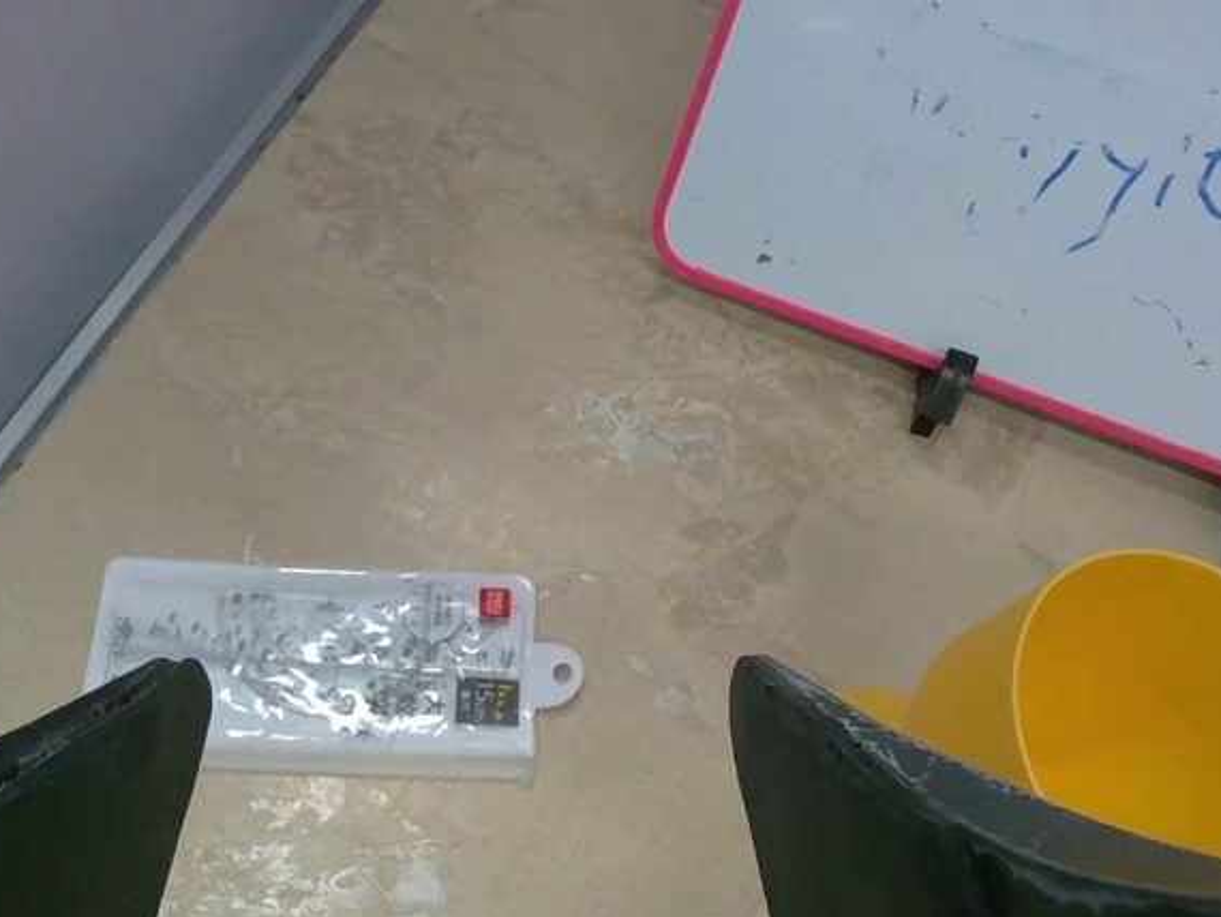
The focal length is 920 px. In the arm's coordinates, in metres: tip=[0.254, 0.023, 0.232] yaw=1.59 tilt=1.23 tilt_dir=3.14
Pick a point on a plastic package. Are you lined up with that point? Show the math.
Plastic package: at (382, 673)
Where the gripper would land, going straight down: (453, 811)
Offset right in the picture ~ -0.029 m
Offset up in the picture ~ 0.052 m
Picture right, in the arm's axes = (cos(yaw), sin(yaw)) = (cos(1.59), sin(1.59)) = (-0.019, 1.000)
Picture up, in the arm's axes = (-sin(yaw), cos(yaw)) = (-1.000, -0.019)
Move = offset right * picture right + offset up * picture up = -0.029 * (-0.019, 1.000) + 0.052 * (-1.000, -0.019) = (-0.051, -0.030) m
Goal = tip + move = (0.254, 0.023) + (-0.051, -0.030) = (0.203, -0.007) m
Distance to move = sqrt((-0.051)**2 + (-0.030)**2) = 0.059 m
Lined up (within 0.02 m)? 0.059 >= 0.02, so no
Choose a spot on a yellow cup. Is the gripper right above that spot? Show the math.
Yellow cup: at (1132, 695)
Where the gripper would land, going straight down: (453, 811)
Offset right in the picture ~ 0.192 m
Offset up in the picture ~ 0.021 m
Picture right, in the arm's axes = (cos(yaw), sin(yaw)) = (cos(1.59), sin(1.59)) = (-0.019, 1.000)
Picture up, in the arm's axes = (-sin(yaw), cos(yaw)) = (-1.000, -0.019)
Move = offset right * picture right + offset up * picture up = 0.192 * (-0.019, 1.000) + 0.021 * (-1.000, -0.019) = (-0.025, 0.192) m
Goal = tip + move = (0.254, 0.023) + (-0.025, 0.192) = (0.229, 0.215) m
Distance to move = sqrt((-0.025)**2 + 0.192**2) = 0.194 m
Lined up (within 0.02 m)? 0.194 >= 0.02, so no
